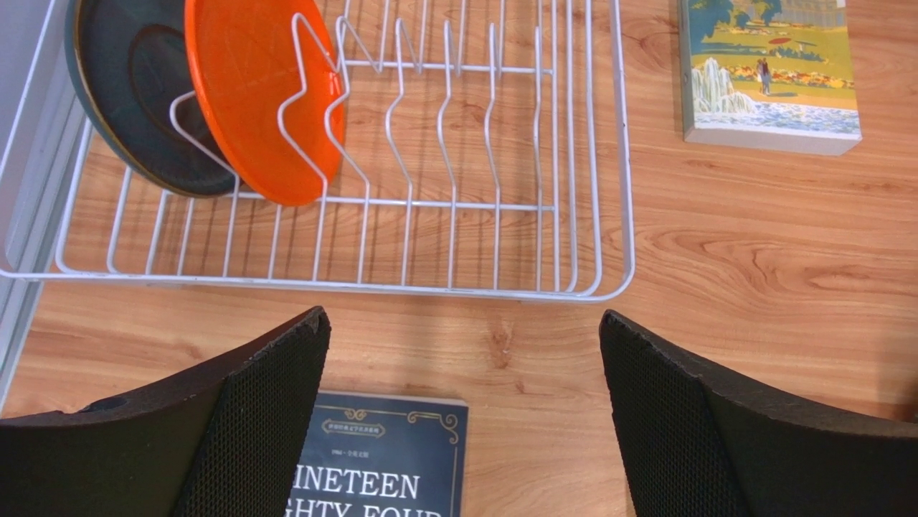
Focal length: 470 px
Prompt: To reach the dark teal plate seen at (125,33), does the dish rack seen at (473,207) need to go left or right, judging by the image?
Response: Left.

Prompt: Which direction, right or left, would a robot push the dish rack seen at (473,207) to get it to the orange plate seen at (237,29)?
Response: Left.

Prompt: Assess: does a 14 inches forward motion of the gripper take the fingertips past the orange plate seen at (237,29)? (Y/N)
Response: Y.

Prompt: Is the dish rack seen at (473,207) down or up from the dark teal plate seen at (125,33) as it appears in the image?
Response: Down.

